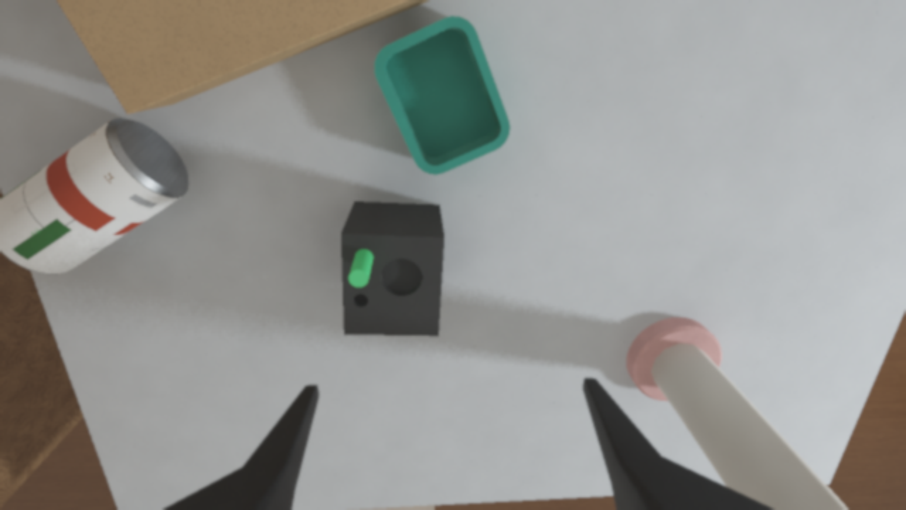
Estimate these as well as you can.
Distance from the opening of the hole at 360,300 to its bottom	0.7cm
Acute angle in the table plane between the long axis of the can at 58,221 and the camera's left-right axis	31 deg
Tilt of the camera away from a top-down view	23 deg
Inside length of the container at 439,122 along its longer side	8.3cm
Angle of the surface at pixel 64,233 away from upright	69 deg
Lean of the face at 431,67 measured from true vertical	90 deg
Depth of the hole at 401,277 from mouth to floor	0.7cm
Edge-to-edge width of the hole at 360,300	1.1cm
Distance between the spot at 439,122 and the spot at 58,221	27.8cm
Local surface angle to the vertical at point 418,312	90 deg
